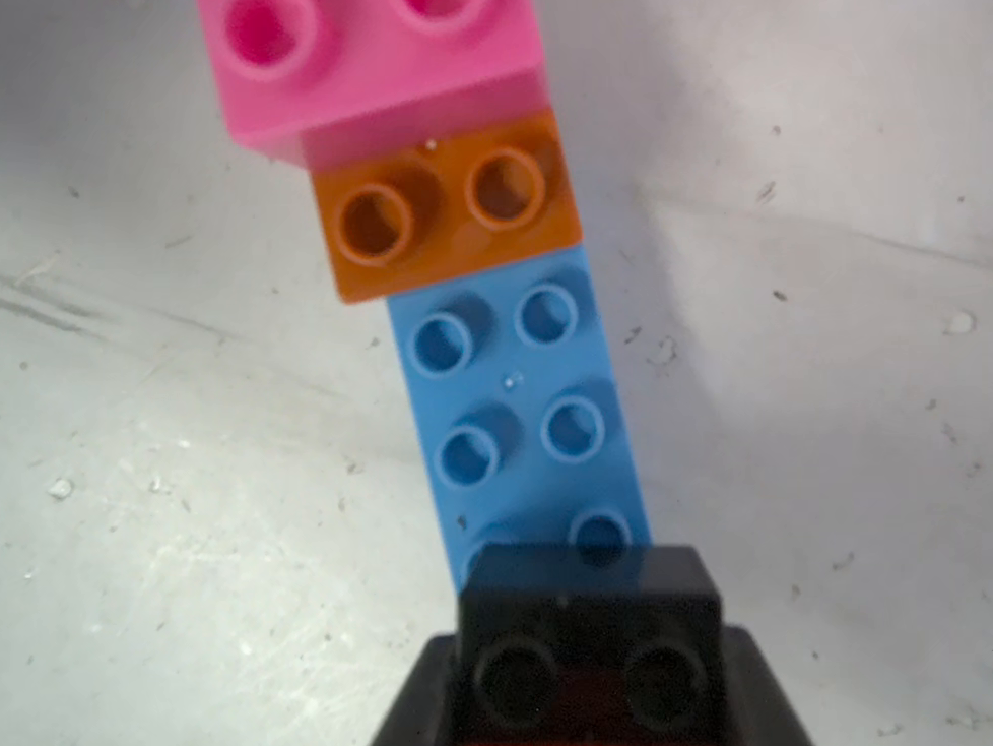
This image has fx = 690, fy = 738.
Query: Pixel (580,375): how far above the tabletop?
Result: Its height is 1.0 inches.
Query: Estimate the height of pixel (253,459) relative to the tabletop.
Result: It's 0.0 inches up.
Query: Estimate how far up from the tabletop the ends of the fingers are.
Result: The tips are 1.2 inches up.
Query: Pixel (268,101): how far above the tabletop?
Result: It's 2.3 inches up.
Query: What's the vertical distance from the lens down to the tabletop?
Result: It's 4.9 inches up.
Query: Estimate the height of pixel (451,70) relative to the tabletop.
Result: It's 2.3 inches up.
